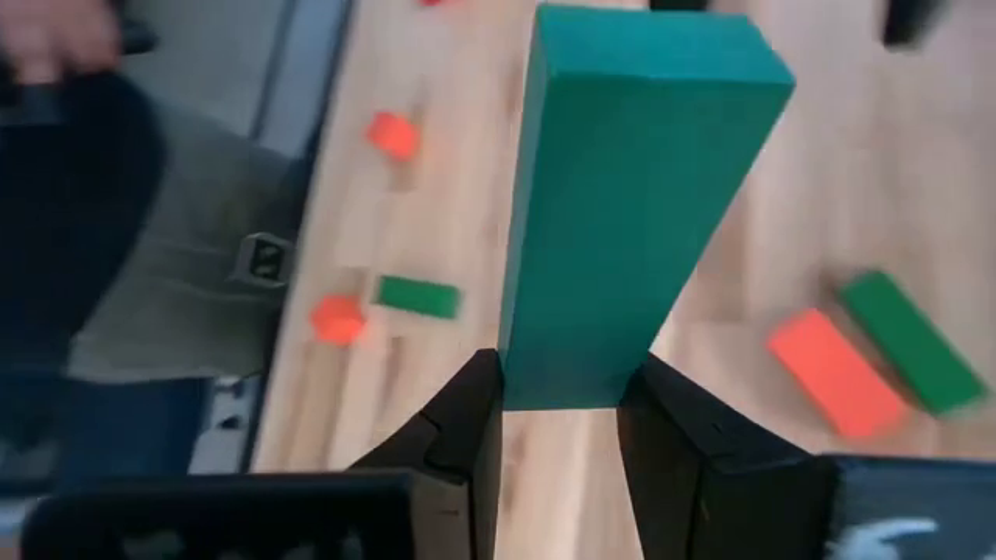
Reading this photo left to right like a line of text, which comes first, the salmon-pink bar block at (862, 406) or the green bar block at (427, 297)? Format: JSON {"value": "the green bar block"}
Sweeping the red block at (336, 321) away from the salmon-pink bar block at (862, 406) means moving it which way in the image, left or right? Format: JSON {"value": "left"}
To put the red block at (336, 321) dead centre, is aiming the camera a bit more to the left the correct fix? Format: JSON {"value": "yes"}
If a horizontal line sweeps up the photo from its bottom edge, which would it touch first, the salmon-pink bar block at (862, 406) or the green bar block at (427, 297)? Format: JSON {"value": "the salmon-pink bar block"}
